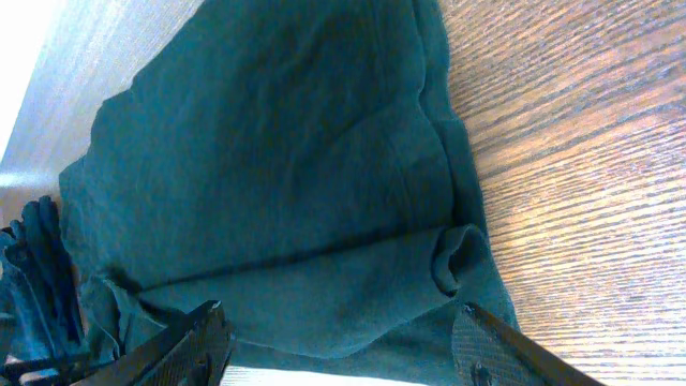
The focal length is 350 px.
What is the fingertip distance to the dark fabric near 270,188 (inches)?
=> 5.4 in
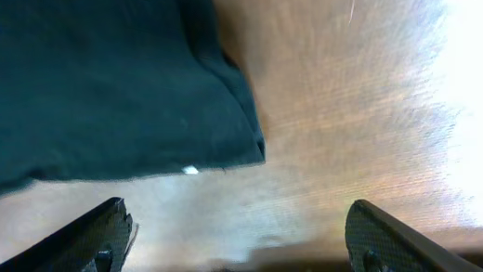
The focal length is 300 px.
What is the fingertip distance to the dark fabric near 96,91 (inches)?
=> 4.1 in
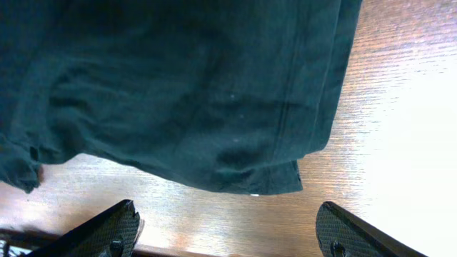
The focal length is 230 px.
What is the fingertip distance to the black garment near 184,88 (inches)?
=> 4.9 in
